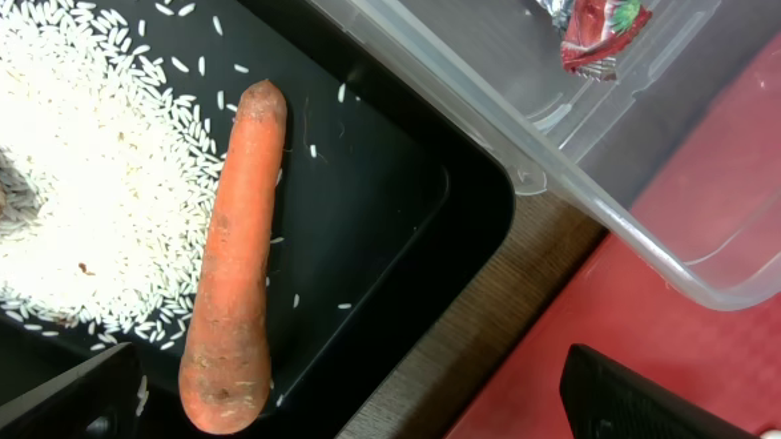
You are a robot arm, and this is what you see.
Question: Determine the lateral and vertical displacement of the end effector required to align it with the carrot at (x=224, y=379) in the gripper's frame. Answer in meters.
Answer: 0.052 m to the left and 0.062 m down.

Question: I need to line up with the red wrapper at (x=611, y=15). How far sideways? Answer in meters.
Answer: 0.094 m to the right.

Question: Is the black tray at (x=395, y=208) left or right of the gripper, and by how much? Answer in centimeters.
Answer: 1.8 cm to the right.

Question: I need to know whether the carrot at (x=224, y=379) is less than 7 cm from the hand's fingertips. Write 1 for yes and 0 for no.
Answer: 0

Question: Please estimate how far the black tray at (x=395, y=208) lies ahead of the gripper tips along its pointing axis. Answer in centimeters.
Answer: 10.8 cm.

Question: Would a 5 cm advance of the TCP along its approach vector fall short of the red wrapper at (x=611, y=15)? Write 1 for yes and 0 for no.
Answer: 1

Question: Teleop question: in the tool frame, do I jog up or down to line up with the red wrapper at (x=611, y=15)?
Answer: Up.

